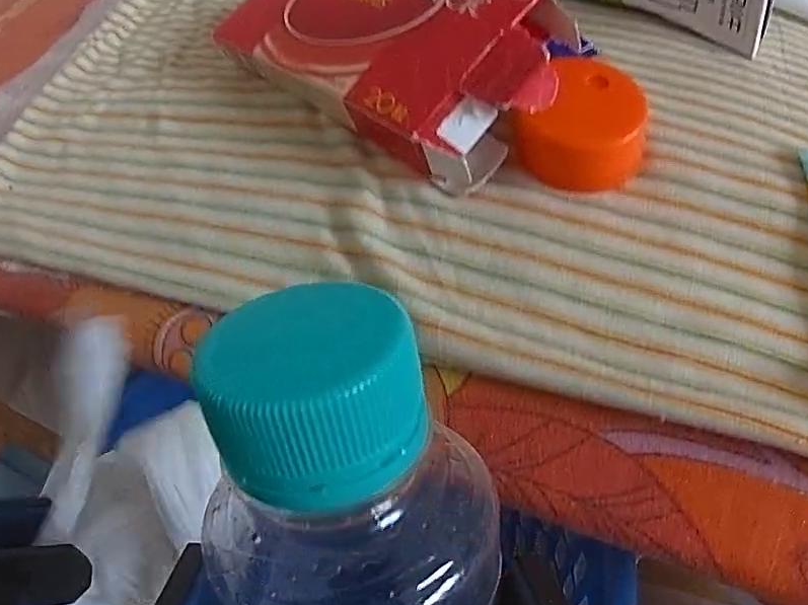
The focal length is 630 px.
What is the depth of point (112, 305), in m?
0.226
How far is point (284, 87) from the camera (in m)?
0.240
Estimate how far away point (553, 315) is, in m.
0.177
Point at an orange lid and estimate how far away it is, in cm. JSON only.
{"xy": [584, 145], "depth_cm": 17.2}
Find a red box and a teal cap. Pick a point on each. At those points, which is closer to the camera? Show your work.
Red box: pixel (410, 49), depth ≈ 19.3 cm
Teal cap: pixel (308, 382), depth ≈ 7.5 cm
Comparison: 7.5 < 19.3
Closer: teal cap
